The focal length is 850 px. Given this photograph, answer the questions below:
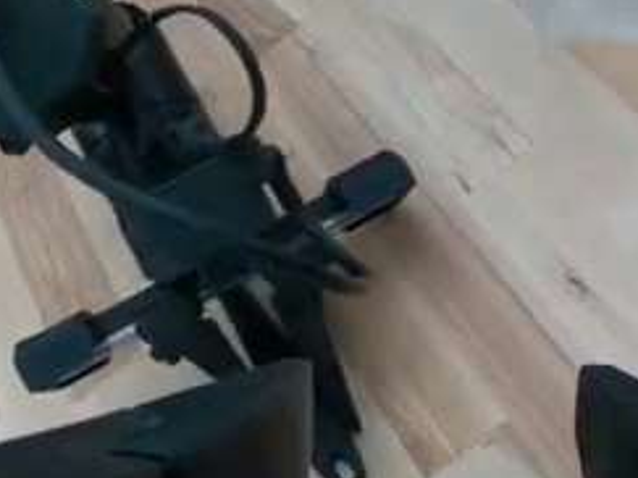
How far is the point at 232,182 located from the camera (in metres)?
0.327

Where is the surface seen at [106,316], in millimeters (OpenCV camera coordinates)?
(-93, 34, 377)

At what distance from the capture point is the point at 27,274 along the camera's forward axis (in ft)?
1.677

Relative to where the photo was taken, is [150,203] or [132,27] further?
[132,27]

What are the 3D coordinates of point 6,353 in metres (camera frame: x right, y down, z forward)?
(-0.177, 0.065, 0.492)

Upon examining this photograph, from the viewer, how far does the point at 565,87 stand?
0.408m

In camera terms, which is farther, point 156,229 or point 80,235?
point 80,235

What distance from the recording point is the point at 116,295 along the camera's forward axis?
474mm

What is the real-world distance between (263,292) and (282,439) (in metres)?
0.284

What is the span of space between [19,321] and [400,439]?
24.7 centimetres

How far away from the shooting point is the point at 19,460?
0.063 metres

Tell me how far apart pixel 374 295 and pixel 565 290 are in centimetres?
9.0

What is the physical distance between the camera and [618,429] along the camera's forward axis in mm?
89

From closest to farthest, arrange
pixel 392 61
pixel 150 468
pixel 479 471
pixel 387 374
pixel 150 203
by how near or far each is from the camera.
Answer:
1. pixel 150 468
2. pixel 150 203
3. pixel 479 471
4. pixel 387 374
5. pixel 392 61

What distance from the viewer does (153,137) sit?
13.55 inches

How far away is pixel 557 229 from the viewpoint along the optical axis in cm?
37.9

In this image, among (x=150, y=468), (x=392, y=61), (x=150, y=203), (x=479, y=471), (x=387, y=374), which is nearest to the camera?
(x=150, y=468)

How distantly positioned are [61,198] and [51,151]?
0.236 meters

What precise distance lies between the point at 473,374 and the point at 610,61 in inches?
6.51

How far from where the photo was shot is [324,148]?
456 millimetres

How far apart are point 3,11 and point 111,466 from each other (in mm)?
280

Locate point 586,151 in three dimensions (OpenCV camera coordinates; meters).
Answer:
(0.124, -0.041, 0.389)

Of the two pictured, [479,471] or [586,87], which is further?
[586,87]
